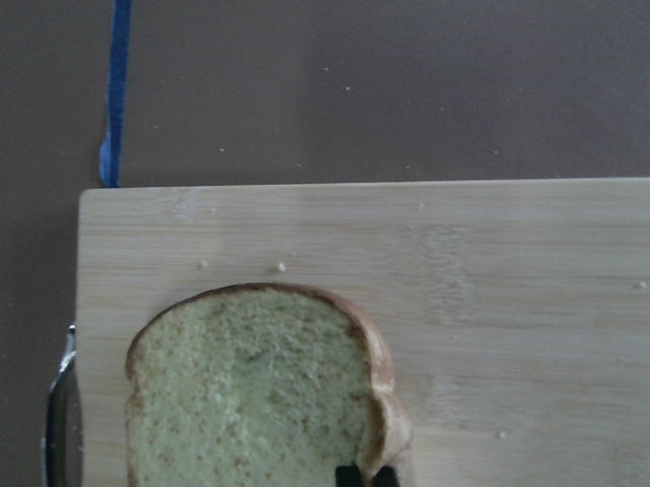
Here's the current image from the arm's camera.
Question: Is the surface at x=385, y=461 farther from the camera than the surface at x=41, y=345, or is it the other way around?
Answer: surface at x=41, y=345

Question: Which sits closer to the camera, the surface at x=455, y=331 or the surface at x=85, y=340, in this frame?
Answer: surface at x=455, y=331

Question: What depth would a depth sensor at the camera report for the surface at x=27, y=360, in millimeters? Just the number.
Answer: 236

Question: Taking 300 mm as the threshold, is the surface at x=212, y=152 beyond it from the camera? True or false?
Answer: false

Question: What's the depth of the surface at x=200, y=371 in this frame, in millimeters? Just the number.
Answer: 165

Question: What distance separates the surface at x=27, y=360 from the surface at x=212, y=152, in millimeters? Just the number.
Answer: 142

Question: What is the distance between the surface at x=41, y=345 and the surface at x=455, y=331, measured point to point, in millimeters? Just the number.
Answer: 201

